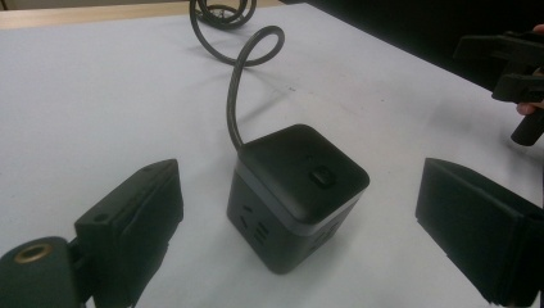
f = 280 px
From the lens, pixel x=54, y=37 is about 11.3 inches away.
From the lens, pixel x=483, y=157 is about 12.6 inches away.
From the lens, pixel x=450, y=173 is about 3.2 inches away.
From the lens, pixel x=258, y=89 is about 12.2 inches away.
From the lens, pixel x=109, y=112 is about 9.1 inches away.
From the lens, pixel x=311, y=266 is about 6.8 inches away.
